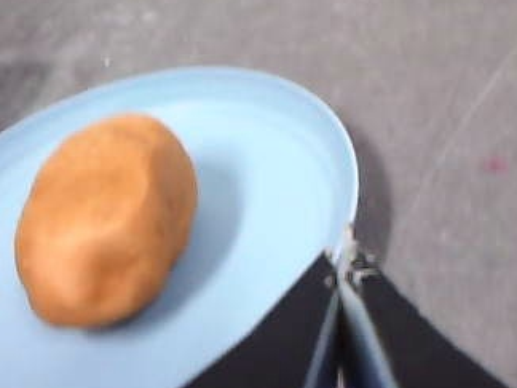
Question: What does the potato measure across?
Answer: ~58 mm

Question: What is the real-world size of the potato at its longest?
Answer: ~88 mm

Question: Tell me how far into the scene the potato sits, measured from the camera.
Answer: ~245 mm

Question: Estimate the distance between the camera and the plate.
Answer: ~325 mm

